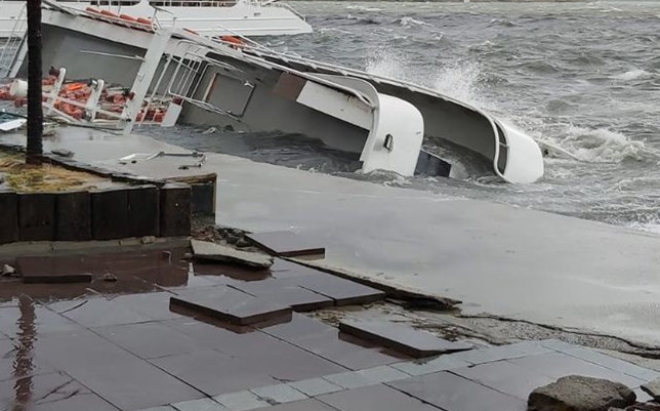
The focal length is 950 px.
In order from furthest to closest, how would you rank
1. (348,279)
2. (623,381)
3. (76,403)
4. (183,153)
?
1. (183,153)
2. (348,279)
3. (623,381)
4. (76,403)

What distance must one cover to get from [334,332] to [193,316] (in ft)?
2.81

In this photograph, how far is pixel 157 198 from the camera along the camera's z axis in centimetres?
726

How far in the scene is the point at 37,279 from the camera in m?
6.11

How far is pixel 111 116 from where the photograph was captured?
18.6m

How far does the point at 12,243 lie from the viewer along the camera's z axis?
6.73 m

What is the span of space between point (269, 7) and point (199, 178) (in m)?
45.0

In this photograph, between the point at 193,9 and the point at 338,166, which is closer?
the point at 338,166

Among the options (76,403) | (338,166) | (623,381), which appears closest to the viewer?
(76,403)

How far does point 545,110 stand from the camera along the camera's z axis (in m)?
27.4

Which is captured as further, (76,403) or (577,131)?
(577,131)

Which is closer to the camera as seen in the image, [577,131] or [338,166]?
[338,166]

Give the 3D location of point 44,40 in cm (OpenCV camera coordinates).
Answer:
(-719, -415, 2370)

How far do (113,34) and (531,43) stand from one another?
33567mm

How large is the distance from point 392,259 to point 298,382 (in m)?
3.38

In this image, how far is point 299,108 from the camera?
61.7 feet

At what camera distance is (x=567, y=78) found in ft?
115

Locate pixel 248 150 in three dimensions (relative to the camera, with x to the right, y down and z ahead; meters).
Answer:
(-1.57, -1.06, 18.23)

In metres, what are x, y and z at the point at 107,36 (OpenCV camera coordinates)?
(-5.16, -3.91, 21.79)

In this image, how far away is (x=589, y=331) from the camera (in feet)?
20.3

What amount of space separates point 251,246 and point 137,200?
1050 millimetres

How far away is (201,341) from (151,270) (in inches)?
61.3

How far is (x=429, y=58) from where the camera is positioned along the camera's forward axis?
44.5 metres
